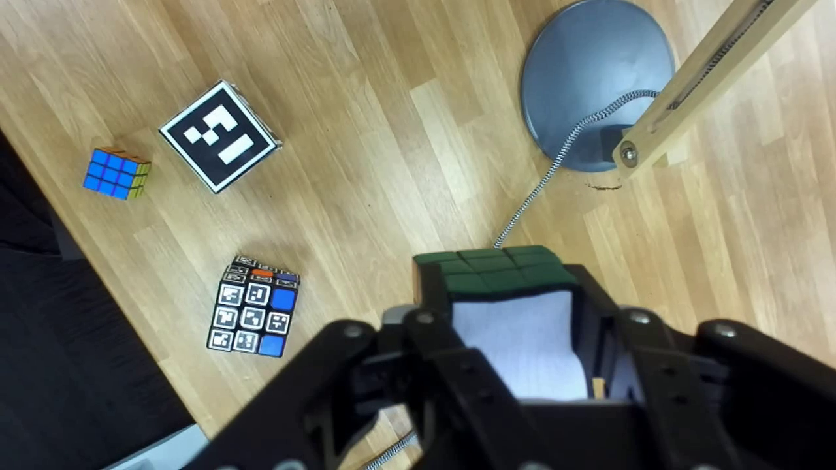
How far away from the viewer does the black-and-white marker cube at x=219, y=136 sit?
324 mm
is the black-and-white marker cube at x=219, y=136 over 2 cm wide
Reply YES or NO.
YES
